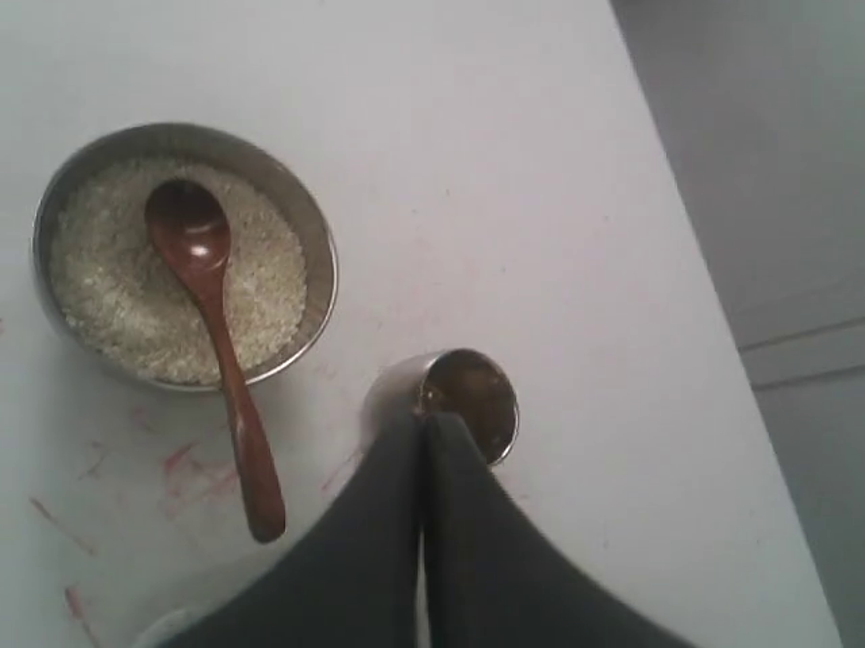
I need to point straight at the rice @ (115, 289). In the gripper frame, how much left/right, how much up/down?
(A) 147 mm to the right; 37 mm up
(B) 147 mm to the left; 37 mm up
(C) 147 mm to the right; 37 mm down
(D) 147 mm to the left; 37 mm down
(D) 147 mm to the left; 37 mm down
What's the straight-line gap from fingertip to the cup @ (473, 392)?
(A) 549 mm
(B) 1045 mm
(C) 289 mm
(C) 289 mm
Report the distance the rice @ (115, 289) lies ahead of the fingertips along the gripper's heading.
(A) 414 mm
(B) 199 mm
(B) 199 mm
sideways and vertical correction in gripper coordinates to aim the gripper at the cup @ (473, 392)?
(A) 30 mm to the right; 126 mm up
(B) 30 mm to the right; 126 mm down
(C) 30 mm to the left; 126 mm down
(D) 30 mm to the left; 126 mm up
(B) 30 mm to the right; 126 mm down
